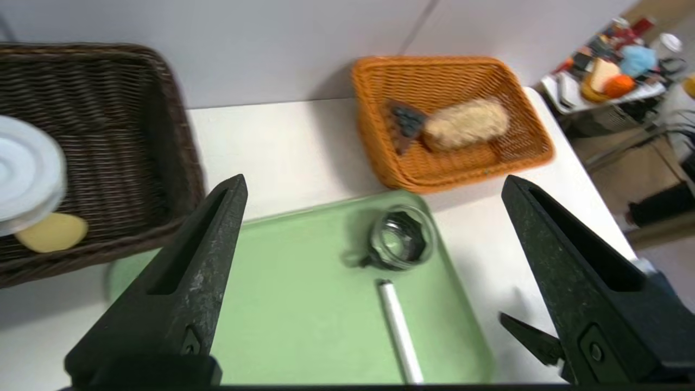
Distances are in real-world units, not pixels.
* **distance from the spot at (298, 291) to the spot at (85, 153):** 277mm.
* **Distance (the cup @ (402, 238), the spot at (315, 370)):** 189mm.
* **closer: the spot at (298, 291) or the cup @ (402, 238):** The spot at (298, 291).
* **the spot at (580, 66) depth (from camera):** 1124mm.
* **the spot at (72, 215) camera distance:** 342mm.
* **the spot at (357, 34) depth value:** 414mm.
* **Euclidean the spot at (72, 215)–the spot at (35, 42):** 158mm.
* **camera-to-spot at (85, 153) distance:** 375mm.
